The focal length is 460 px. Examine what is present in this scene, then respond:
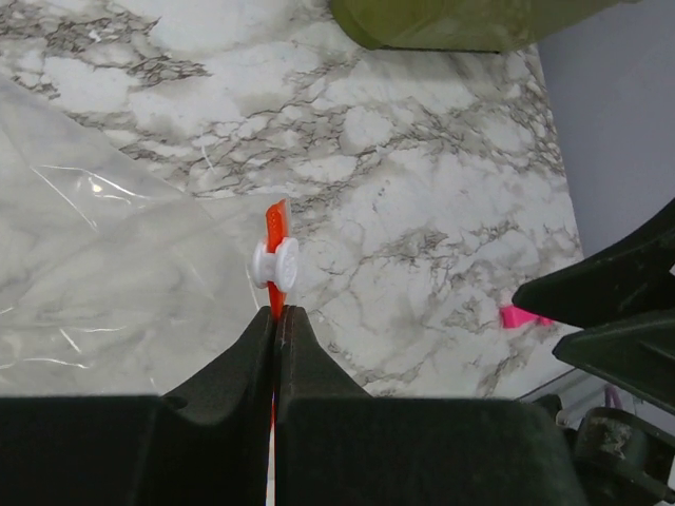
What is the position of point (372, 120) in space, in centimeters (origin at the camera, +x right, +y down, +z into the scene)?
(3.6, -14.0, 48.9)

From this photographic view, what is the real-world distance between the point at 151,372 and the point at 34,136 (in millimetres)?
182

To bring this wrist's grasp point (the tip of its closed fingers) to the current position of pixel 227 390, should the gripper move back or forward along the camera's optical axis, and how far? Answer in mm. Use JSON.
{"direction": "back", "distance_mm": 70}

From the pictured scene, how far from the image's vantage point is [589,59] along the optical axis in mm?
708

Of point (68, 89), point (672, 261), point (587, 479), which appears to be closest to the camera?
point (672, 261)

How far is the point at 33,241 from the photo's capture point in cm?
28.6

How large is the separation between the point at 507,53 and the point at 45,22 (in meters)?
0.591

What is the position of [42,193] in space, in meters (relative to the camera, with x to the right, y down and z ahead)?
(-0.199, -0.040, 0.293)

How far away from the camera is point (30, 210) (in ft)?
0.941

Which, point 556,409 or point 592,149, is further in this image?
point 592,149

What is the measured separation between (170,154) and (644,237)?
1.058 feet

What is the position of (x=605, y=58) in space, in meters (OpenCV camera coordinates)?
(0.387, -0.282, 0.692)

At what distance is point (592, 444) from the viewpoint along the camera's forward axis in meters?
0.442

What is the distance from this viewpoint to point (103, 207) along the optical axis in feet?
1.035

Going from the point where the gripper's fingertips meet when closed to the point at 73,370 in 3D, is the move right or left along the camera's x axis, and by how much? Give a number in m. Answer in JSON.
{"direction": "left", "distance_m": 0.156}

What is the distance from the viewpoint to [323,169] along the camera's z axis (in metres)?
0.440

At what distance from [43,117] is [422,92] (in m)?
0.400

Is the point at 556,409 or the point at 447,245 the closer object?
the point at 447,245

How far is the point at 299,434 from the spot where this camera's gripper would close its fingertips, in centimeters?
11.7

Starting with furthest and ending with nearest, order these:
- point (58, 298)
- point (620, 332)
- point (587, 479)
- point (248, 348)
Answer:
point (587, 479), point (58, 298), point (620, 332), point (248, 348)

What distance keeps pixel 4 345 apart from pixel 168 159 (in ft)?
0.563

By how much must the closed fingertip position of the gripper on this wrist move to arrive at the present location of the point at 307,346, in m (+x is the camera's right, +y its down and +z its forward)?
(0.012, 0.001, -0.043)

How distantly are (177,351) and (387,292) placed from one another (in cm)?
21.8

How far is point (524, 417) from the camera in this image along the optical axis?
0.111 ft

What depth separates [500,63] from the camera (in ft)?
2.150

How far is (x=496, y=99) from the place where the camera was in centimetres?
63.7

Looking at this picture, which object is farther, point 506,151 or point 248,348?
point 506,151
